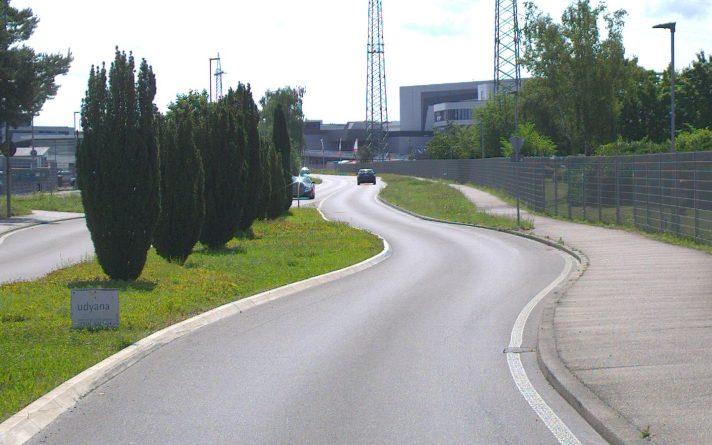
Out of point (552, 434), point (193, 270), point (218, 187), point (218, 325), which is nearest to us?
point (552, 434)

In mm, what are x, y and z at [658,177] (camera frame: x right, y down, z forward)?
(7933, -1165, 45969)

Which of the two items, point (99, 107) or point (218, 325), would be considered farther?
point (99, 107)

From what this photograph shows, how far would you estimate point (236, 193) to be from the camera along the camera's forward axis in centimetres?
3847

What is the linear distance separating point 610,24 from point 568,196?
15243mm

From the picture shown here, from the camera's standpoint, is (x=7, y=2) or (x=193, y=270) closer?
(x=193, y=270)

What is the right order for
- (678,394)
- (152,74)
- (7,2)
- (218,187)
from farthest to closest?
(7,2) > (218,187) > (152,74) > (678,394)

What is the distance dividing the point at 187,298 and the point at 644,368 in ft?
28.1

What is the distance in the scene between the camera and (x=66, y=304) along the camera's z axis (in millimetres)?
19868

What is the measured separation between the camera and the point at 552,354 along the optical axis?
1540 centimetres

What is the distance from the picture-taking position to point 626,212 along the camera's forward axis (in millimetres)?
50862

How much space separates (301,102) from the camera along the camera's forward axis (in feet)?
219

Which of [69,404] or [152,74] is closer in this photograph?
[69,404]

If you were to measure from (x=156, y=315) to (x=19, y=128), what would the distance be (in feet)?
146

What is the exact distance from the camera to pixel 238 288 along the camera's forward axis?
2376cm

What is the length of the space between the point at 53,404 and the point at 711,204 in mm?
27447

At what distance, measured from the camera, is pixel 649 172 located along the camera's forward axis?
47.5 meters

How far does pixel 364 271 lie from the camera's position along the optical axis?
3009 centimetres

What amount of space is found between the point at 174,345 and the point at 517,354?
3422 millimetres

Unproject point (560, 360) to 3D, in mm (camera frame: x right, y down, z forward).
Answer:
(1704, 1142, 14595)

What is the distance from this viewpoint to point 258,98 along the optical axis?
4563 centimetres

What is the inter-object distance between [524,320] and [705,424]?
372 inches

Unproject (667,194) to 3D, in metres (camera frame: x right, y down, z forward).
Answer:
(7.84, -0.69, 44.03)
